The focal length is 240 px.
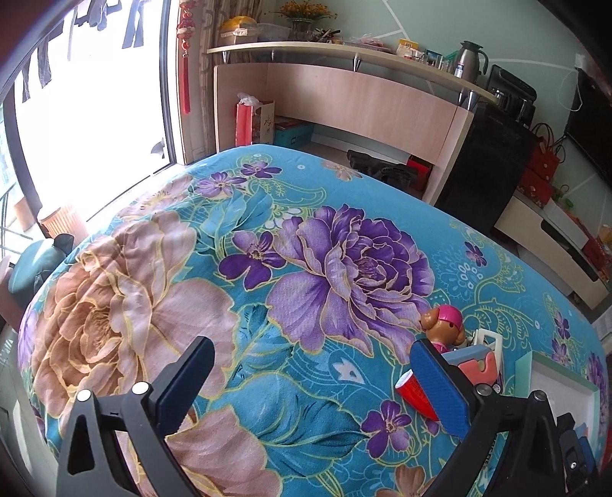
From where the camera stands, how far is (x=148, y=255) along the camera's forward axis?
21.1cm

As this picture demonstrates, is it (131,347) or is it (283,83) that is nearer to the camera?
(131,347)

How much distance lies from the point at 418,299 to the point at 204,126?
4.830 ft

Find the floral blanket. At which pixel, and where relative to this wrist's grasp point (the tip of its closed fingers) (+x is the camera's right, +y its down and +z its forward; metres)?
(306, 268), offset (-0.004, -0.036, 0.110)

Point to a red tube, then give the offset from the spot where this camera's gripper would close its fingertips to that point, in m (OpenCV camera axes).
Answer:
(415, 393), offset (0.083, 0.063, 0.023)

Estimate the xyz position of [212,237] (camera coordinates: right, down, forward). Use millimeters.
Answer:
(-104, -34, 234)

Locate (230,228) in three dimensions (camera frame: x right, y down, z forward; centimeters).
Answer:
(-9.1, -4.7, 25.4)

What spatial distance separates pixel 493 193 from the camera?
2.918 feet

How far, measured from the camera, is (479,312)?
0.231 m

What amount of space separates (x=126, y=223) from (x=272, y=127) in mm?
1241

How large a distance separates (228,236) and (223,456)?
0.209m

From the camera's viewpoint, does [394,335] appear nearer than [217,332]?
No

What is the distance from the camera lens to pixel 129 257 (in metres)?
0.204

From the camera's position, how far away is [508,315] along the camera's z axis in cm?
23.1

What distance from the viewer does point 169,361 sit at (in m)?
0.157

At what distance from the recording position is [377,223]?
1.005 feet

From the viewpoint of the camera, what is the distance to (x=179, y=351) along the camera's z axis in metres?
0.164

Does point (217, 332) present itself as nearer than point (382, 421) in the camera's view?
No

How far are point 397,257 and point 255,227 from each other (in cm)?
17.3
